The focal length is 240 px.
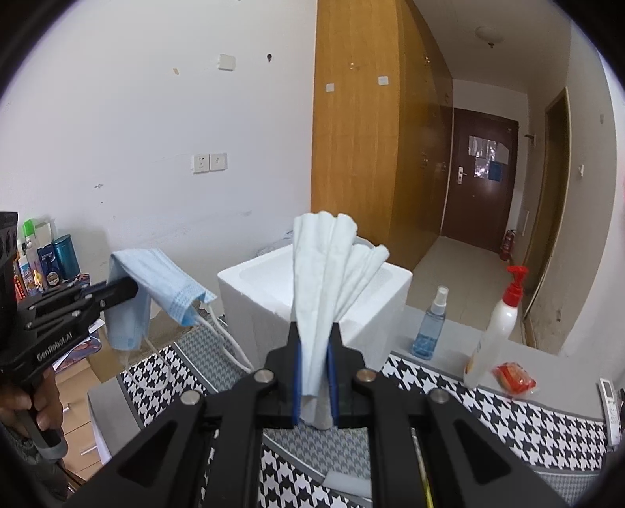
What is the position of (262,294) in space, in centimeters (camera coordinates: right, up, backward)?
(-5.1, -4.0, -23.7)

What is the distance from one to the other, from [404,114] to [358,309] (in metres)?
1.374

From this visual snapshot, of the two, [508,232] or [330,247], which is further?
[508,232]

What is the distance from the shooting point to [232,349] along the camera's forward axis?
0.368m

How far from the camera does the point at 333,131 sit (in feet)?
4.571

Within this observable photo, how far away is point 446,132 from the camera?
2403 millimetres

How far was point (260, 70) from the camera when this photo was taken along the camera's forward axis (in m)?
1.011

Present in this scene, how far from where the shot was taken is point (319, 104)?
1.374m

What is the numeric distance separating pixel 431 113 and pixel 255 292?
2231 millimetres

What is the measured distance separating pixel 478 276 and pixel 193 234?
270.1 cm

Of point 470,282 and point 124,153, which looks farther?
point 470,282

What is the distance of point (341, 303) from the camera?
120 millimetres

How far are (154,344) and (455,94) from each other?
14.408 feet

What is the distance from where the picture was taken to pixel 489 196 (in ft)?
9.108

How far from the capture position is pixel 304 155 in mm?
1486

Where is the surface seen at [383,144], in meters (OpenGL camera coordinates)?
(0.398, 0.625, -1.231)

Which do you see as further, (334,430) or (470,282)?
(470,282)

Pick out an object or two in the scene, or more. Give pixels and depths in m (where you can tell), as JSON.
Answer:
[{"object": "white pump bottle", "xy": [494, 330], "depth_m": 0.243}, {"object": "foam box", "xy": [250, 310], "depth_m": 0.237}, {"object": "folded white tissue", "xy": [333, 266], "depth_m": 0.129}, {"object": "red packet", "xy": [514, 377]}, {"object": "remote", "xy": [611, 405]}, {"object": "blue spray bottle", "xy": [432, 325], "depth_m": 0.331}]
